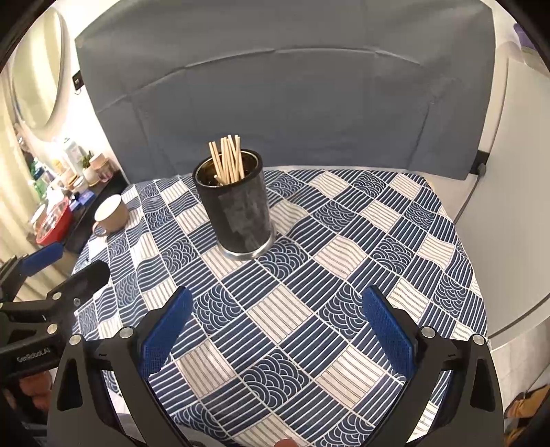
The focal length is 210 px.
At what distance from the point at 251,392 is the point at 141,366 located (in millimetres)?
247

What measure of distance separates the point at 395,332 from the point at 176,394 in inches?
12.70

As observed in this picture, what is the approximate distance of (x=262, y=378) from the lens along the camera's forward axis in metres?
0.241

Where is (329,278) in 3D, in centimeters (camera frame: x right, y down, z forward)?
(9.2, 8.3, 33.8)

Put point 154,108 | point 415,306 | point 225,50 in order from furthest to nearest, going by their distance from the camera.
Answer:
1. point 154,108
2. point 225,50
3. point 415,306

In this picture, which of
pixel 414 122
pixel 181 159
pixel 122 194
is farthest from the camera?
pixel 122 194

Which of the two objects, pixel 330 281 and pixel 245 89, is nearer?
pixel 330 281

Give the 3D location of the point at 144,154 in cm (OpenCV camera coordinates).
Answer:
(-40.6, -23.4, 53.7)

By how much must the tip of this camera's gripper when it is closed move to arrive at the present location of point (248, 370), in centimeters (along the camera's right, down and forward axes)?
(-3.8, 16.5, 12.1)

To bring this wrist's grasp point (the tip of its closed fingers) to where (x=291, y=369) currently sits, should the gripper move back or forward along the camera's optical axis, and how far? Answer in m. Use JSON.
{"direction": "forward", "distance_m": 0.118}

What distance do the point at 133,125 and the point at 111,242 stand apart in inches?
13.43

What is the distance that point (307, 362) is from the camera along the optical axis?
0.251 metres

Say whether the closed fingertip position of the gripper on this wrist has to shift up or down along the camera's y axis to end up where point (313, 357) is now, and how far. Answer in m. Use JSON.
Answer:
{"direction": "down", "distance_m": 0.145}

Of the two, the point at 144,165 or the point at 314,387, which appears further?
the point at 144,165

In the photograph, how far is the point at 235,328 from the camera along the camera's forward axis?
0.295 m

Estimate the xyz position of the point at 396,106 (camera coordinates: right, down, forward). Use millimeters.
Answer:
(286, -285, 370)

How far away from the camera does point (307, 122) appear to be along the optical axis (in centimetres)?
44.5

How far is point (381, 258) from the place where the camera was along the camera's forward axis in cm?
35.0

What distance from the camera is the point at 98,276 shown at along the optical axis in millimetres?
100

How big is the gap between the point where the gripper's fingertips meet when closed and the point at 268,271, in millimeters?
233

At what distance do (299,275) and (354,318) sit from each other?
117mm

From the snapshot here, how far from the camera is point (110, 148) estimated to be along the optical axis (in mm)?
518

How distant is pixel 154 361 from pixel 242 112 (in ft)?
1.634

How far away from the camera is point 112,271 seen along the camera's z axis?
379mm

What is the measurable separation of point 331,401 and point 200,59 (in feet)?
2.182

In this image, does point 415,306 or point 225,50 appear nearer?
point 415,306

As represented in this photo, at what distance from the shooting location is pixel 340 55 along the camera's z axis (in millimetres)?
308
